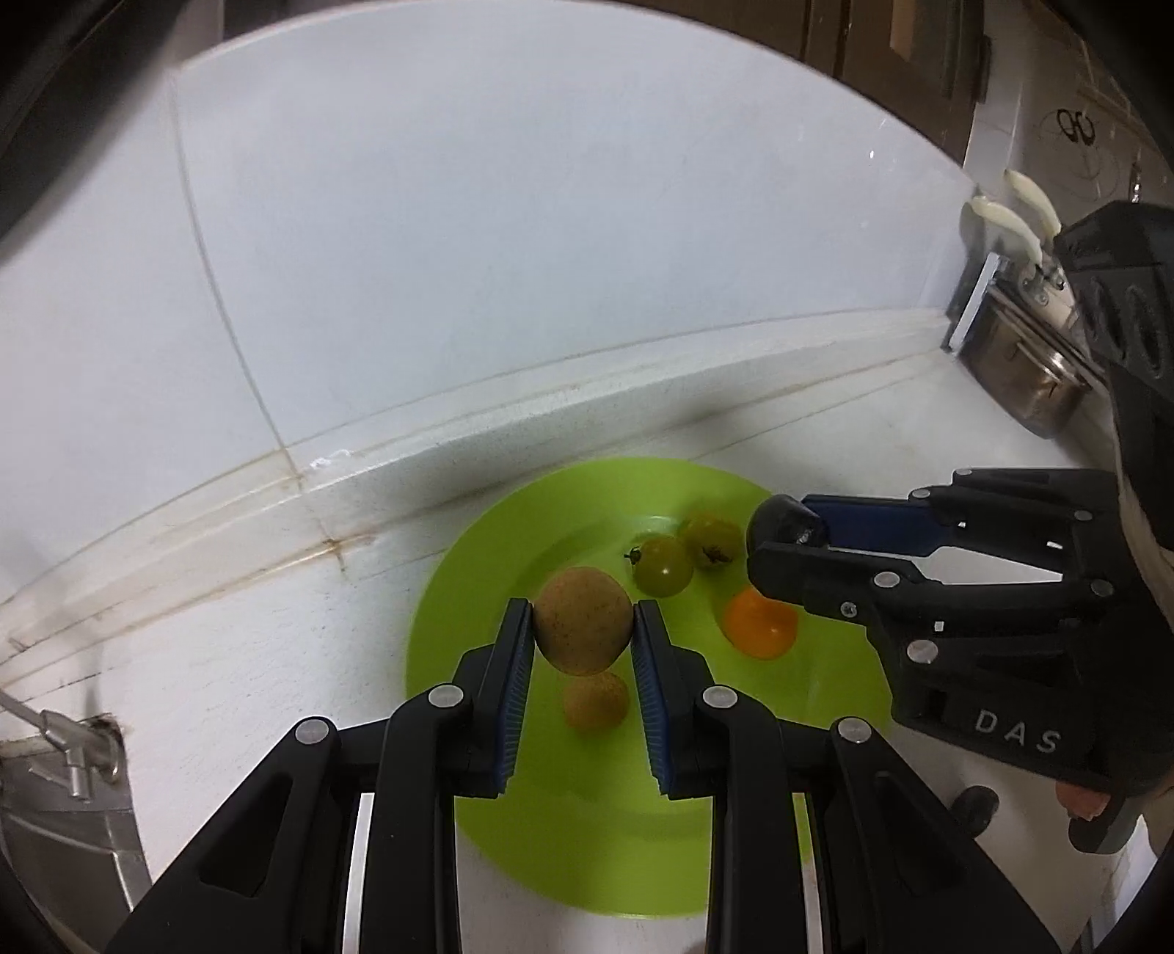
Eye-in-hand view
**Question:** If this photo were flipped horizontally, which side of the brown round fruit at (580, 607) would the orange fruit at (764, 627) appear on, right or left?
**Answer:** left

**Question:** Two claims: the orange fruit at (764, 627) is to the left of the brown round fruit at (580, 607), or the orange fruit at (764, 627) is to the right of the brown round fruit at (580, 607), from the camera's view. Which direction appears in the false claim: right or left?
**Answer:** left

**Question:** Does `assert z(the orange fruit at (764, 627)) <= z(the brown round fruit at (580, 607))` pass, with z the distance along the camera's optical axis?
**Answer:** no

